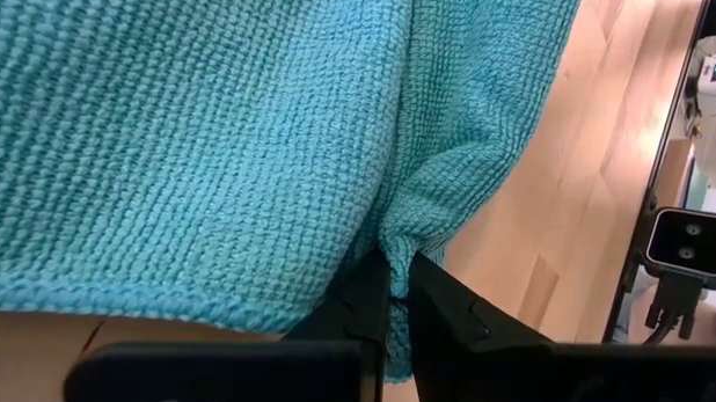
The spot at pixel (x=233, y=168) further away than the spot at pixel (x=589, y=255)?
Nope

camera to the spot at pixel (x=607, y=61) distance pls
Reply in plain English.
0.225 m.

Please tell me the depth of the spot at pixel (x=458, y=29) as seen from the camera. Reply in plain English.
Depth: 0.118 m.

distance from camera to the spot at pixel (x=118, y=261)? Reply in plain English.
Around 0.074 m.

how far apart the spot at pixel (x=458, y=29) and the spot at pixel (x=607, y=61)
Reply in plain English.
Just about 0.165 m.

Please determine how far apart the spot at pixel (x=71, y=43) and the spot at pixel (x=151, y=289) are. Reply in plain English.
About 0.047 m.

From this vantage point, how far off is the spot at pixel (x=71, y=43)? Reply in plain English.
Somewhere near 0.066 m.

